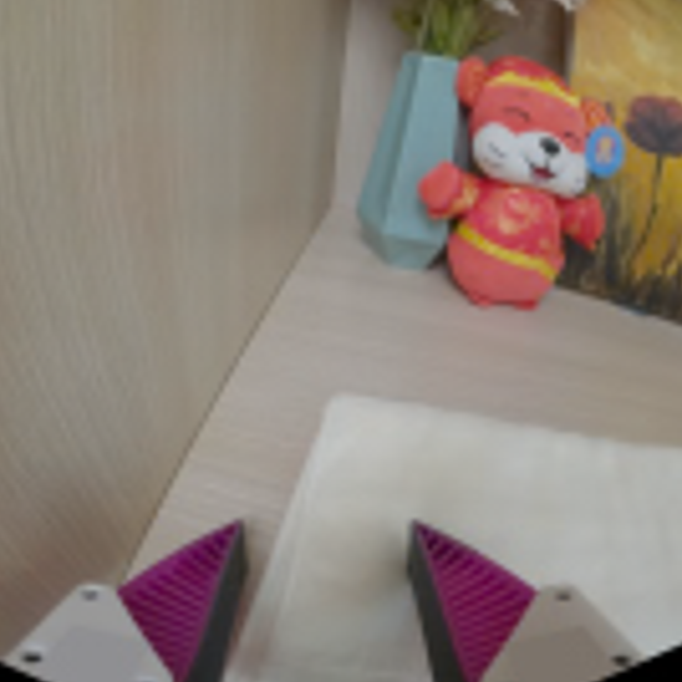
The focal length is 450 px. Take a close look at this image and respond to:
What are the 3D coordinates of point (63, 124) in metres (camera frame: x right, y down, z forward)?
(-0.071, -0.058, 0.089)

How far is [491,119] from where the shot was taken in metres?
0.304

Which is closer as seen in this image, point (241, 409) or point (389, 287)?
point (241, 409)

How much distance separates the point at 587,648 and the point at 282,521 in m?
0.161

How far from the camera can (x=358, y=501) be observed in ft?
0.689

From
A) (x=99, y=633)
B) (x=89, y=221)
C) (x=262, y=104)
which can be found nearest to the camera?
(x=99, y=633)

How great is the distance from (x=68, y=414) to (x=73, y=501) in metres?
0.034

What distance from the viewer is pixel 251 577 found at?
176mm

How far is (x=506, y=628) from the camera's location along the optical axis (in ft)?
0.277

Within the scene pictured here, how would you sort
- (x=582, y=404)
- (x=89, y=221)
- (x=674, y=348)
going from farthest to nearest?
(x=674, y=348) → (x=582, y=404) → (x=89, y=221)

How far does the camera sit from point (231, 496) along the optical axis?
0.692 feet

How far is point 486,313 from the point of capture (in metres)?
0.370

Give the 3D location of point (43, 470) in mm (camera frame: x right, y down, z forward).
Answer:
(-90, 39, 109)

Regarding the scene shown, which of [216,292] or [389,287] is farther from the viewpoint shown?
[389,287]

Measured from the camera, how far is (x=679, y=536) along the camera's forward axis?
0.593 ft

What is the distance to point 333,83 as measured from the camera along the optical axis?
0.388m

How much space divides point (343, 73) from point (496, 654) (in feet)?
1.624

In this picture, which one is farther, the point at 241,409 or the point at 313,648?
the point at 241,409

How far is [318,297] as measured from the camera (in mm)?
363

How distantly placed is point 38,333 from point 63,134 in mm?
54

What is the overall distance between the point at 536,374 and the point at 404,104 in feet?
0.790

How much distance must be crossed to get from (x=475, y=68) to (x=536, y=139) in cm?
7.7

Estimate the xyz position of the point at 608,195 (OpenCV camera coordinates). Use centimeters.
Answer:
(26.6, -14.5, 36.7)
